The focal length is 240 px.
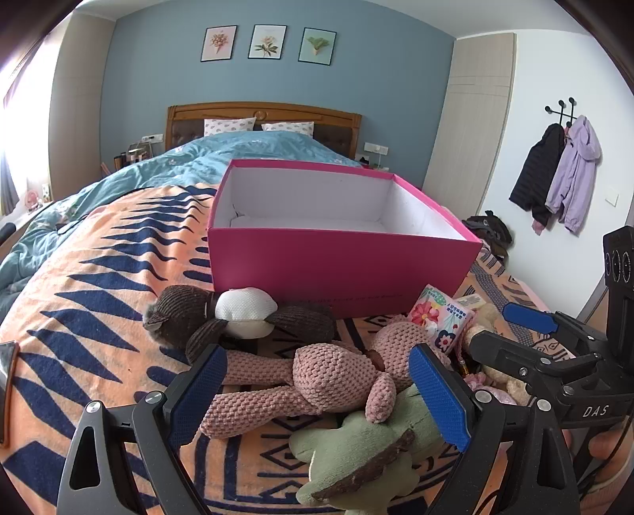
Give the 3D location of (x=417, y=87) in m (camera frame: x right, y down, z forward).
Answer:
(0.953, -1.852, 1.662)

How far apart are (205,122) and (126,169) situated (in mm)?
1039

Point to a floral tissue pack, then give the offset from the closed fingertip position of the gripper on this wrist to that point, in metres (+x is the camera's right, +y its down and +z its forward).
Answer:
(440,324), offset (0.110, 0.006, 0.069)

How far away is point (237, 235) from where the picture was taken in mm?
168

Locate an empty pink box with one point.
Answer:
[340, 273]

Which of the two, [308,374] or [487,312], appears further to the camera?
[487,312]

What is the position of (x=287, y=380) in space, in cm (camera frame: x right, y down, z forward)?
(-2.3, 7.4, 16.7)

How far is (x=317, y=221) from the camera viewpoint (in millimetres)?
431

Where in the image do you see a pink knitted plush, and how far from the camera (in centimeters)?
(317,380), 14.6 centimeters

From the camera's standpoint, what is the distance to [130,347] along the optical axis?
0.575 ft

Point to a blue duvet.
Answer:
[246, 155]

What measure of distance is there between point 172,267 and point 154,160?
4.201 feet

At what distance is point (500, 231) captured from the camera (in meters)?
1.257

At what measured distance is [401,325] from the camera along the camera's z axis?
18.3cm

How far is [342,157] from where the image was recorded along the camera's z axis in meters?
1.673

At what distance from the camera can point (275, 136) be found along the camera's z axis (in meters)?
1.531

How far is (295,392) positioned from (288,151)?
5.385 ft

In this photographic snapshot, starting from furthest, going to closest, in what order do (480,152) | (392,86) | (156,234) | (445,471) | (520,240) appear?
(392,86), (480,152), (520,240), (156,234), (445,471)

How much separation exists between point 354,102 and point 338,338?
2.275 meters

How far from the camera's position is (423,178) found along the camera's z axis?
7.463 ft

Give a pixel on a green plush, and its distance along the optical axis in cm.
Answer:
(356, 455), 10.7 cm

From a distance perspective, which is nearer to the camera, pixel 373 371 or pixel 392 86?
pixel 373 371
